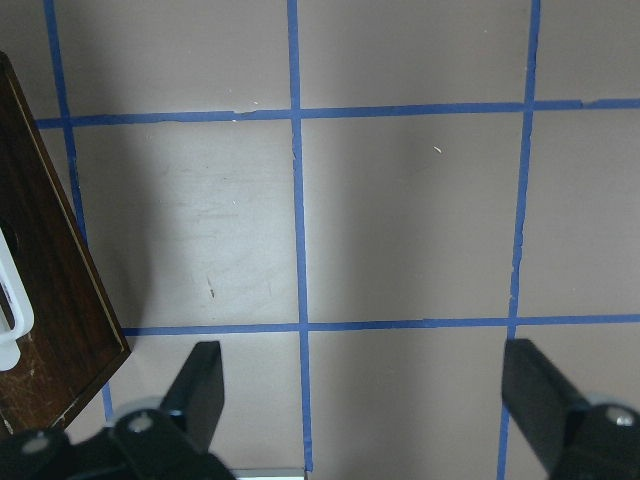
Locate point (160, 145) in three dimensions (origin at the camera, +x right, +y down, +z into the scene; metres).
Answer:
(-0.174, -0.096, 0.486)

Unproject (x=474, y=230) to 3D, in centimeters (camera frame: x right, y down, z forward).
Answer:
(15.9, -0.8, 50.8)

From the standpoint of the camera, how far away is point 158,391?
21.71 inches

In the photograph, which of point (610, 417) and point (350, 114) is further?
point (350, 114)

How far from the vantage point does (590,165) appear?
492mm

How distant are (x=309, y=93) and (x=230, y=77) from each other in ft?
0.27

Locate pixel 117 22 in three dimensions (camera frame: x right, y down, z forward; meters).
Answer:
(-0.207, -0.212, 0.458)

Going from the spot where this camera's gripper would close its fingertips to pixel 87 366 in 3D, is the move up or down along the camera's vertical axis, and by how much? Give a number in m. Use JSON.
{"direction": "down", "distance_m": 0.086}

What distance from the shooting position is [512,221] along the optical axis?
506mm

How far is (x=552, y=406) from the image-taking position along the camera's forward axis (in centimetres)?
11.3

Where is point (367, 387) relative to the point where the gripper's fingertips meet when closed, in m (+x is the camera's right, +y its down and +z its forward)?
(0.035, 0.138, 0.393)

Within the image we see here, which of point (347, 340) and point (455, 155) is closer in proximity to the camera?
point (455, 155)

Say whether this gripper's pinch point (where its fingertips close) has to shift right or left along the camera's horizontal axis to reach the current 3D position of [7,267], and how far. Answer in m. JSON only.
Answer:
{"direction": "left", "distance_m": 0.247}

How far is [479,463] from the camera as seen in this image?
57.9cm

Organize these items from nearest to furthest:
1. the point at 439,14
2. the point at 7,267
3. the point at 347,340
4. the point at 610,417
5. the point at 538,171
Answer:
the point at 610,417 < the point at 7,267 < the point at 439,14 < the point at 538,171 < the point at 347,340

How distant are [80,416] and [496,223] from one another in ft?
1.75

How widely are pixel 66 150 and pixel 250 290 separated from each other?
241 millimetres

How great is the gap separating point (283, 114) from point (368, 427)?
37.8 cm

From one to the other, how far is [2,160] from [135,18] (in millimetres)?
183

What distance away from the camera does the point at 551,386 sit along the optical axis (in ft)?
0.38

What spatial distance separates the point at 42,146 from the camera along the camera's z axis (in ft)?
1.57

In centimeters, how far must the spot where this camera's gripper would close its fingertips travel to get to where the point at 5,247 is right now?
31.2

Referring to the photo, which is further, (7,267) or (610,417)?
(7,267)

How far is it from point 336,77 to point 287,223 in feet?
0.52

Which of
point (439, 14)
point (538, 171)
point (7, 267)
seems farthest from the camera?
point (538, 171)

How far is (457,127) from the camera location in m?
0.48

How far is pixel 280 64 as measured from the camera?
46.7cm
